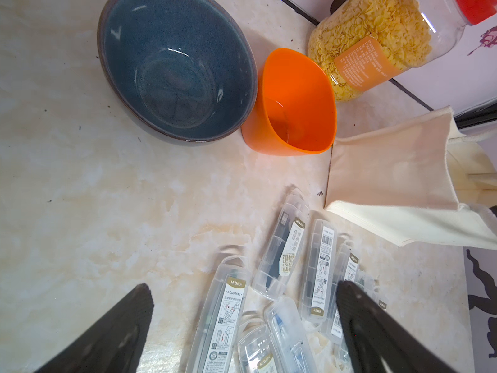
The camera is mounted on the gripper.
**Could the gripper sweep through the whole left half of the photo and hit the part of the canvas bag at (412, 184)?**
No.

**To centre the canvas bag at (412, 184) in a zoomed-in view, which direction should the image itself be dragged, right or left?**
Left.

